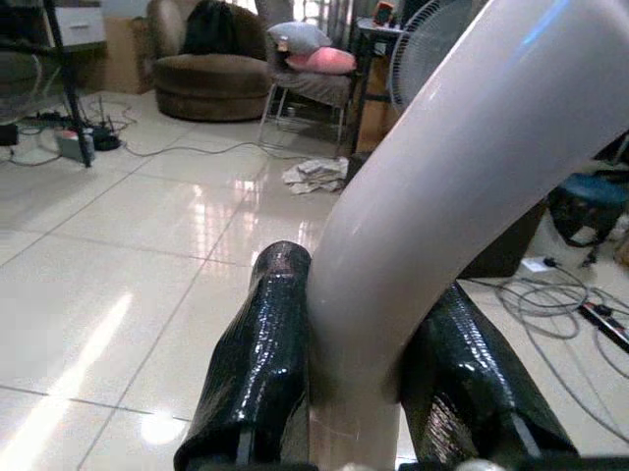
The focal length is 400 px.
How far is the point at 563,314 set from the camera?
1.121 m

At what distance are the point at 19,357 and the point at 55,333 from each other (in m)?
0.078

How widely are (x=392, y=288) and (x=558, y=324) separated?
124.3cm

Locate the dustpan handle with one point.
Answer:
[441, 216]

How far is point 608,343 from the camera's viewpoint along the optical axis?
1036 millimetres

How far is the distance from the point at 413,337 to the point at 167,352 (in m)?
0.917

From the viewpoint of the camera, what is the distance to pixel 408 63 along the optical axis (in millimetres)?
1058

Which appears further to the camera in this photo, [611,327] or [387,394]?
[611,327]

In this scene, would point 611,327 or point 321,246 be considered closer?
point 321,246

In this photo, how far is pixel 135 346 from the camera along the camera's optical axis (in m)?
0.884

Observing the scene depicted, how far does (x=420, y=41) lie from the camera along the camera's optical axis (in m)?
1.033

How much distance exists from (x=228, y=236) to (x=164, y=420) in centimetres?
63.6

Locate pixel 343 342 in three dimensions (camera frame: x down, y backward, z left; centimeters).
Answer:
(1.9, -6.7, -0.5)

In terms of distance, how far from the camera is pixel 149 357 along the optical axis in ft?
2.835

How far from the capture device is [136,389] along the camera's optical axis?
0.800 metres

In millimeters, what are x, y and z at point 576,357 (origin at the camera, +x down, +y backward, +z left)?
(313, -984, -648)

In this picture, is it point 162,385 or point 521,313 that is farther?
point 521,313

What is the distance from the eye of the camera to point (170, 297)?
40.26 inches
